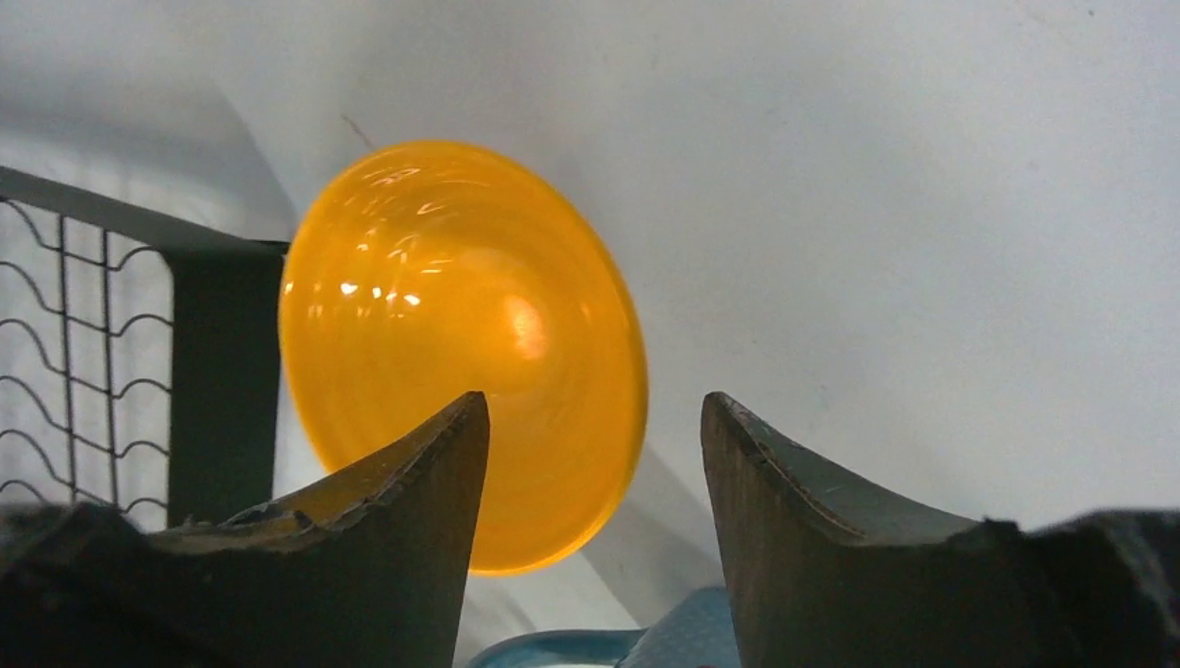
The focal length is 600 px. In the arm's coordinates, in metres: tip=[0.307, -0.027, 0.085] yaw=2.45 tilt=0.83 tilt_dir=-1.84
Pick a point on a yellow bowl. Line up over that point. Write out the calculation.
Yellow bowl: at (457, 295)
Going straight down, the gripper lands at: (613, 394)
Gap right in the image ~ -0.058 m
Gap up in the image ~ 0.025 m
Image right, in the arm's axes = (cos(yaw), sin(yaw)) = (cos(2.45), sin(2.45)) = (-0.770, 0.638)
Image up, in the arm's axes = (-sin(yaw), cos(yaw)) = (-0.638, -0.770)
Move = gap right * image right + gap up * image up = -0.058 * (-0.770, 0.638) + 0.025 * (-0.638, -0.770) = (0.029, -0.056) m
New position = tip + move = (0.307, -0.027) + (0.029, -0.056) = (0.336, -0.083) m
Distance to move = sqrt(0.029**2 + (-0.056)**2) = 0.063 m
Lined up already (within 0.02 m)? 0.063 >= 0.02, so no
